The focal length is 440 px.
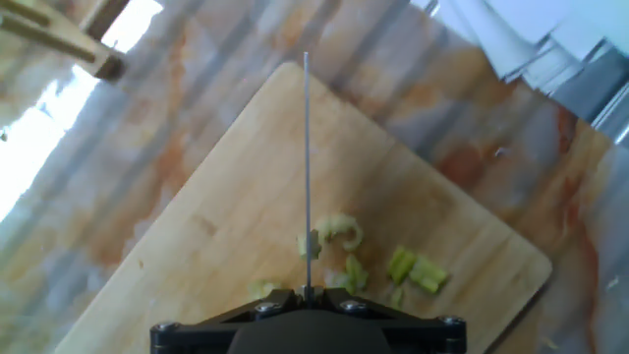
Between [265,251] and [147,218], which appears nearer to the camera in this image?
[265,251]

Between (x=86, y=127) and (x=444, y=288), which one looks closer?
(x=444, y=288)

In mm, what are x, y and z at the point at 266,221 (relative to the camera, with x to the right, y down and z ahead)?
(-35, 34, 310)

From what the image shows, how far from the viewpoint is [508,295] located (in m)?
0.30

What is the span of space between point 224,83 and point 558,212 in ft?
0.84

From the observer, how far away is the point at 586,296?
31.8 centimetres

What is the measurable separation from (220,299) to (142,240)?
6.9 centimetres

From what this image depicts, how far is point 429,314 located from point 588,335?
11.9cm

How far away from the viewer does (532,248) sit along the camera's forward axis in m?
0.30

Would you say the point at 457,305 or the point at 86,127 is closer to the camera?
the point at 457,305

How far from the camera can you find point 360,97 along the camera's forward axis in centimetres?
32.2

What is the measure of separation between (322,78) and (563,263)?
21.7 centimetres

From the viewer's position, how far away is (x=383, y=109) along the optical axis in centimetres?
32.1

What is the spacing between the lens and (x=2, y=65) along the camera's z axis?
0.33 m

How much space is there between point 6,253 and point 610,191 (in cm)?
44.6

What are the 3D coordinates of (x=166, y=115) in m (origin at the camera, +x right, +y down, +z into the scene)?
(-0.111, -0.042, 0.329)

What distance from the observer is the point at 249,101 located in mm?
325

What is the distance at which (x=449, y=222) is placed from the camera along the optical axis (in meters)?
0.30

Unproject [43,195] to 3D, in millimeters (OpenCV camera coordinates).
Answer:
(-205, 17, 335)

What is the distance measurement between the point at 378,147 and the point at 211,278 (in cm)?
14.8

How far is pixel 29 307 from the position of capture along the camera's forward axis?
338 millimetres
